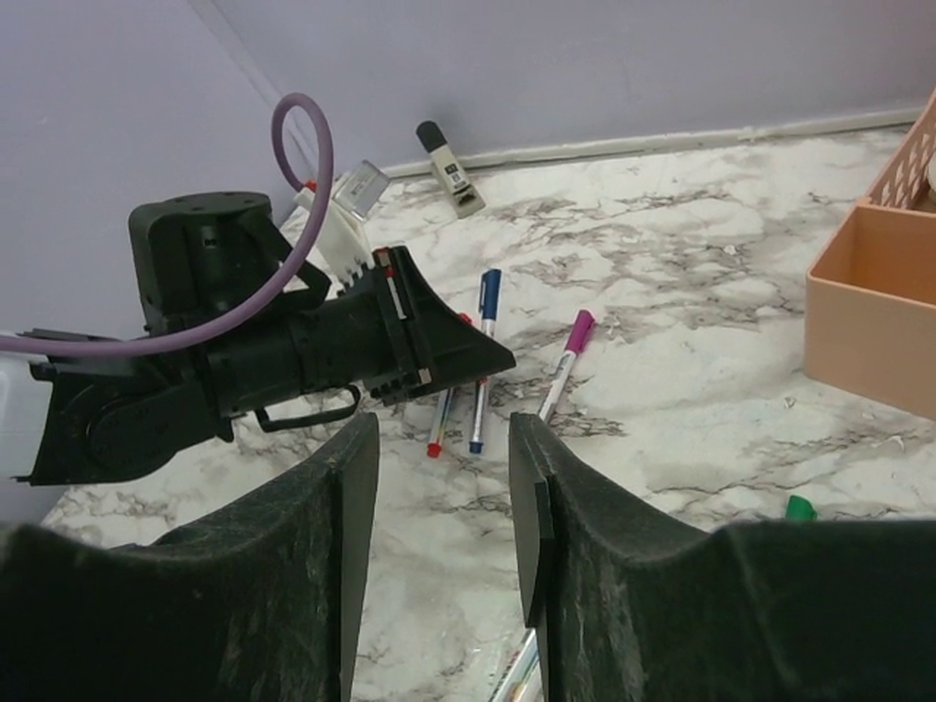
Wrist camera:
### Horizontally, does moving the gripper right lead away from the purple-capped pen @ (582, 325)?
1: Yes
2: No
2

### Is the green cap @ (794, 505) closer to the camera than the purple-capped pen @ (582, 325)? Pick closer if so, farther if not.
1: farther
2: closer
2

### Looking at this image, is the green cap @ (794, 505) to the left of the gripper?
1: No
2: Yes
1

